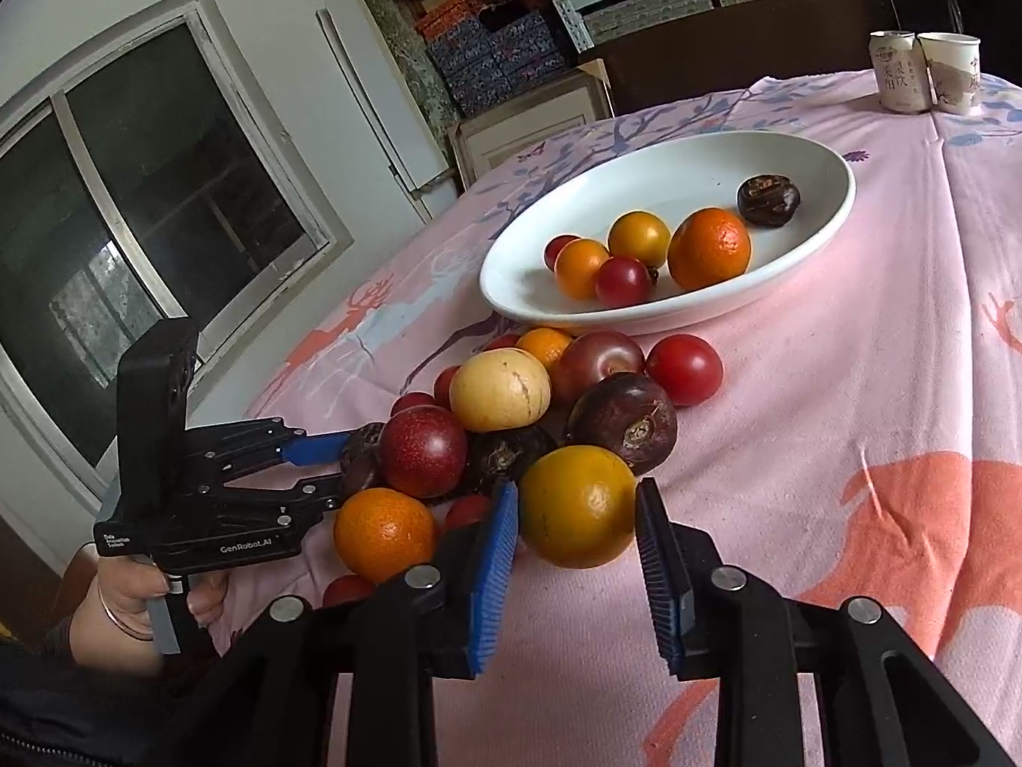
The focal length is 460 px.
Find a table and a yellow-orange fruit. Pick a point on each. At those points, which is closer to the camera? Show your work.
Table: at (948, 314), depth ≈ 15.6 cm
Yellow-orange fruit: at (577, 504), depth ≈ 12.3 cm
Comparison: 12.3 < 15.6
Answer: yellow-orange fruit
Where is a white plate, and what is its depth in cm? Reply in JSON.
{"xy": [834, 216], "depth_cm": 18.9}
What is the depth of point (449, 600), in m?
0.074
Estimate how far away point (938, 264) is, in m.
0.179
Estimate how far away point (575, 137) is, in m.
0.679
